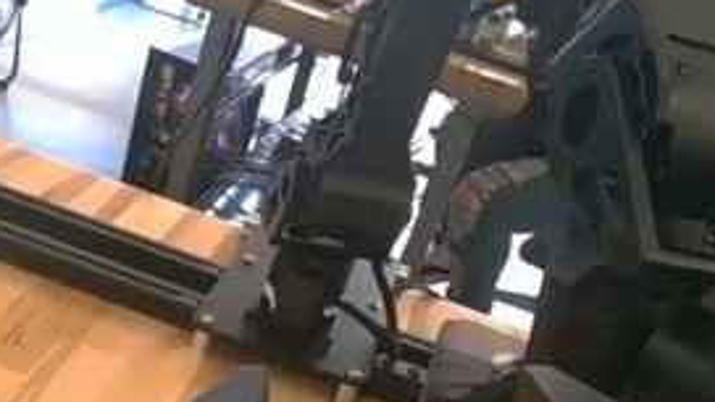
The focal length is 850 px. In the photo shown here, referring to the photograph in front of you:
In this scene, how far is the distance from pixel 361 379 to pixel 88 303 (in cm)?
20.0

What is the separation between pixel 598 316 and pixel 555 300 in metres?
0.016

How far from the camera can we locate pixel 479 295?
1.929m

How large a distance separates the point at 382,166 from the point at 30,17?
3.650m

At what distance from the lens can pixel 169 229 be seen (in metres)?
0.712

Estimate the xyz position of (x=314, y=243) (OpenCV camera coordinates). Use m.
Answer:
(-0.030, 0.029, 0.572)

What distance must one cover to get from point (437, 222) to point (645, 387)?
1661mm

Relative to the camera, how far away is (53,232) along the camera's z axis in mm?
643

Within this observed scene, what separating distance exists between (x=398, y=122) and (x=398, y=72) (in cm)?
3.3

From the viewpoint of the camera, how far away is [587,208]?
249mm

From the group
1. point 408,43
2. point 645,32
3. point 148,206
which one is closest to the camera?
point 645,32

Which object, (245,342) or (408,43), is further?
(245,342)

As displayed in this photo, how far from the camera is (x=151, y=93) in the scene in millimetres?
2514

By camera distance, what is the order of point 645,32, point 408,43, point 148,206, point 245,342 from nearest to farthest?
point 645,32, point 408,43, point 245,342, point 148,206

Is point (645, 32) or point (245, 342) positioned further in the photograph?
point (245, 342)

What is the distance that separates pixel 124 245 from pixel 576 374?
0.463m

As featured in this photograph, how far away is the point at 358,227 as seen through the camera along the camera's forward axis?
1.825 feet

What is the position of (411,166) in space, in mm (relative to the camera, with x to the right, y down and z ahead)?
(33, -21, 542)

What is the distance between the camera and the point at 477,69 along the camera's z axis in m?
1.720

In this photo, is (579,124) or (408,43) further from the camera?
(408,43)

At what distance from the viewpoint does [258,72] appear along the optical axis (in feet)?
8.925

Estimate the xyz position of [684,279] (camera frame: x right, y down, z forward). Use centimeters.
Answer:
(8.7, 2.1, 23.0)

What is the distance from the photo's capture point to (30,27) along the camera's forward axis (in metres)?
3.692
